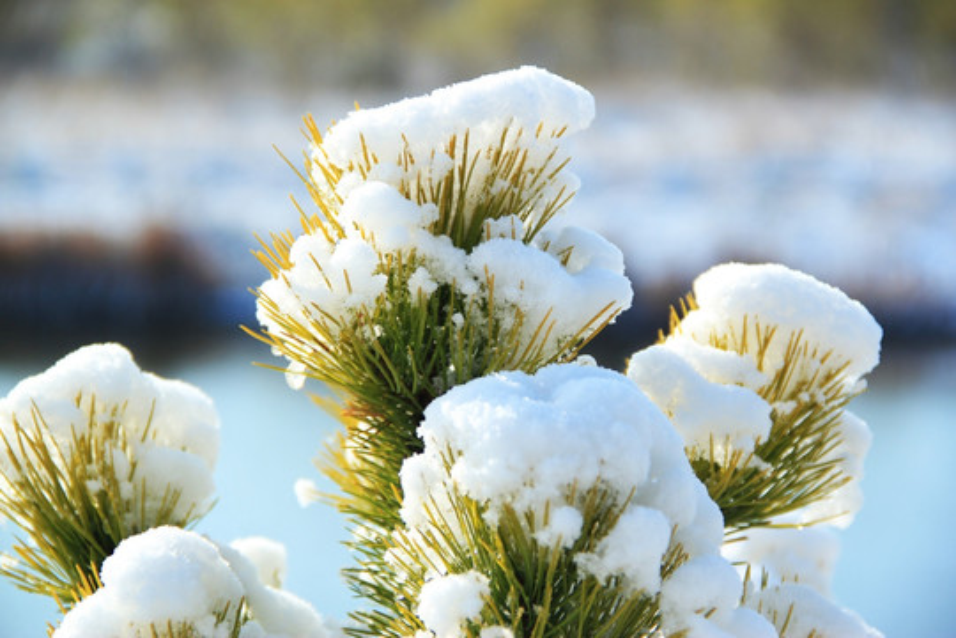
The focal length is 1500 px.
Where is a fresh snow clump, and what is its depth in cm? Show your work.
Location: (563, 466)
Opposite edges: (425, 417), (723, 527)
Span in pixels = √((723 − 425)² + (527 − 417)²) = 318 px
Actual span ≈ 12.5 cm
Depth = focal length × actual span / span in pixels = 1500 × 12.5 / 318 = 59.0 cm
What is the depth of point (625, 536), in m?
0.583
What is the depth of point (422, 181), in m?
0.681
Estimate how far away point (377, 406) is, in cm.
70.7
